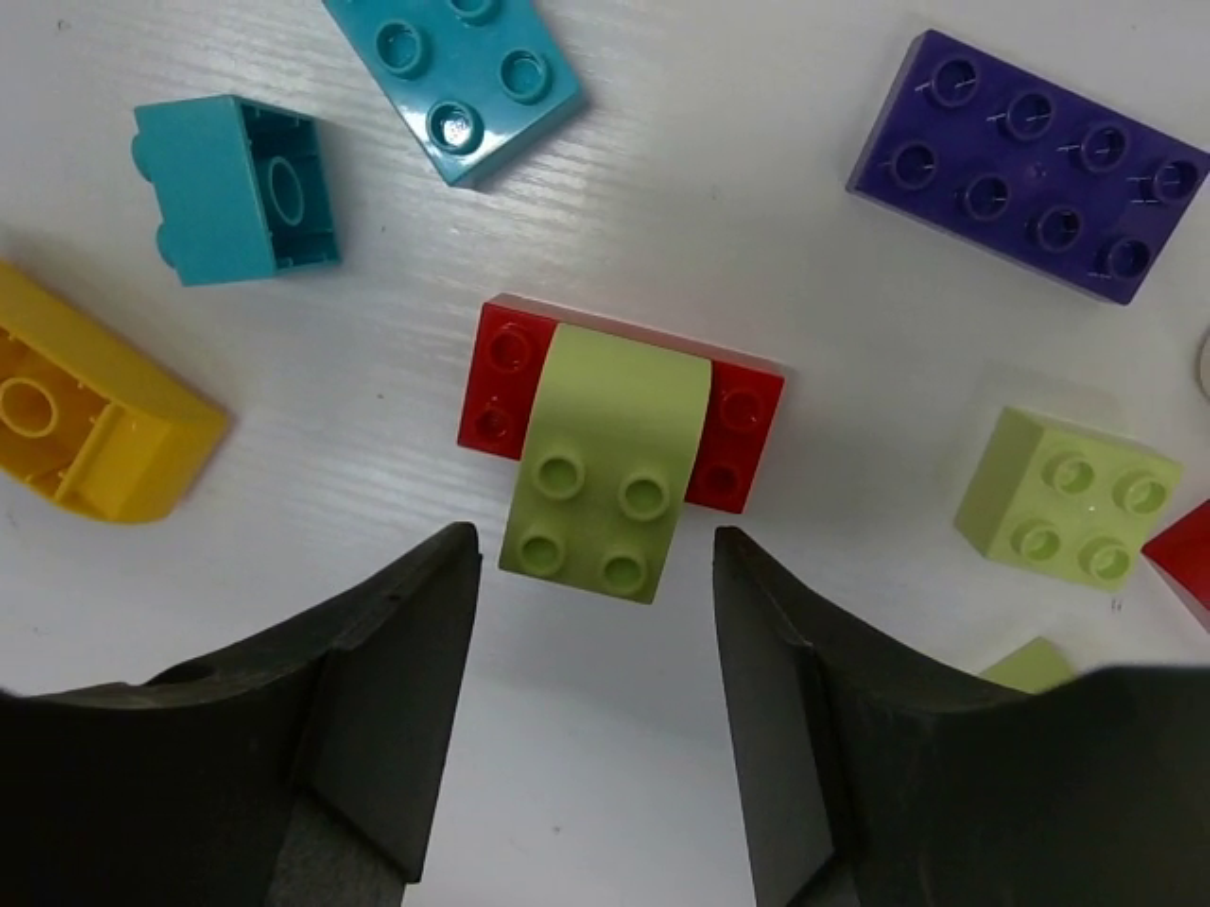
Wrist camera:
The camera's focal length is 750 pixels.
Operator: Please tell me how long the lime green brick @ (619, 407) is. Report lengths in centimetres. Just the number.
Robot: 5
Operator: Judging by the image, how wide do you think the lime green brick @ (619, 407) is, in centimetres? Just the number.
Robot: 3
